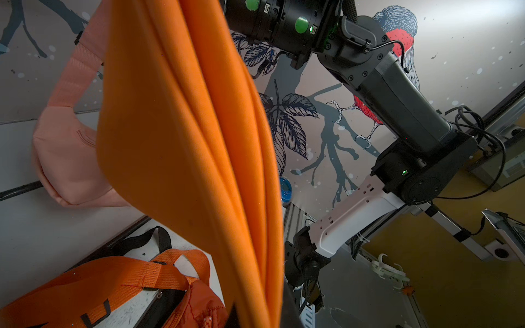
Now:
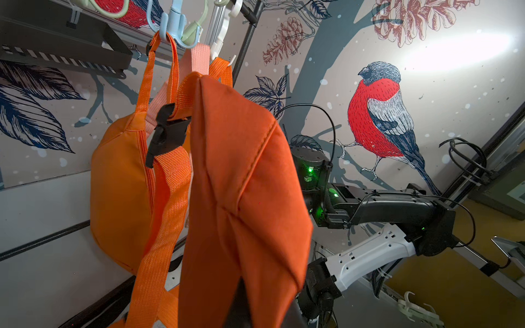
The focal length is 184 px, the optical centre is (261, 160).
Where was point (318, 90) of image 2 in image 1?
hidden
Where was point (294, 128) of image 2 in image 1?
[287, 86]
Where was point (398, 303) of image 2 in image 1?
[372, 263]
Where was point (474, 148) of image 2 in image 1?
[475, 117]
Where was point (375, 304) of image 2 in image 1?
[352, 265]
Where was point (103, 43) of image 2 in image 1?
out of view
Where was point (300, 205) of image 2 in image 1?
moved
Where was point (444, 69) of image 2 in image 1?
[466, 23]
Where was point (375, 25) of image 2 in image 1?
out of view
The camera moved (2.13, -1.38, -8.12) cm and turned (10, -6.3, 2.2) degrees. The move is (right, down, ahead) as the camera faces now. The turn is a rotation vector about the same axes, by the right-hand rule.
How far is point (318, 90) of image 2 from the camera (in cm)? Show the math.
Same point in image 1: hidden, so can't triangulate
Estimated depth: about 64.2 cm
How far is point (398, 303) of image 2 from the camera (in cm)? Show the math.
Same point in image 1: (372, 263)
Lens distortion: small, but non-square pixels can throw off triangulation
Estimated depth: about 66.8 cm
